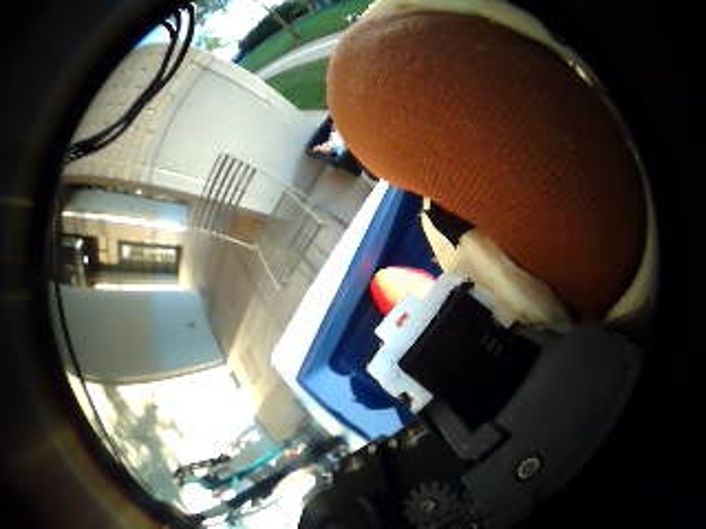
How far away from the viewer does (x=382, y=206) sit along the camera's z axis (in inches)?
6.77

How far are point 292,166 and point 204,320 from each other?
11.465 feet

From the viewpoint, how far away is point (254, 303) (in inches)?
69.09

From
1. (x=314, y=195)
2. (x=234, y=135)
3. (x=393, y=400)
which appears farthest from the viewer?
(x=314, y=195)

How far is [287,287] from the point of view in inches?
58.29

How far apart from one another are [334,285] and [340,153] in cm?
104.0

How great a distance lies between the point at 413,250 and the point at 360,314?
0.422 ft

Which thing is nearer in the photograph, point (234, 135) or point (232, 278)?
point (234, 135)

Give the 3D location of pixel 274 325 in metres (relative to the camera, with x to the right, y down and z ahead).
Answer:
(-0.787, 0.662, 1.556)

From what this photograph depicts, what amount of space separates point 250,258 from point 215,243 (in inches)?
59.01

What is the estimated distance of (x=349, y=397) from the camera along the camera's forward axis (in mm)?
214

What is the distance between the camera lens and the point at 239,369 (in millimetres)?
2002

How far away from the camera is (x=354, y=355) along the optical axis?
268mm

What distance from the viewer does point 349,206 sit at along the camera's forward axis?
1.22 meters

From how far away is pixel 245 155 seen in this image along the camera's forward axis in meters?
0.86

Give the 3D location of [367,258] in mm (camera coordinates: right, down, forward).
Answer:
(18, -2, 187)

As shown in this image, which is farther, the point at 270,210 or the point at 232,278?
the point at 232,278

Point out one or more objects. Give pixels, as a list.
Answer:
- cream-white underside (506,278)
- metal railing (237,188)
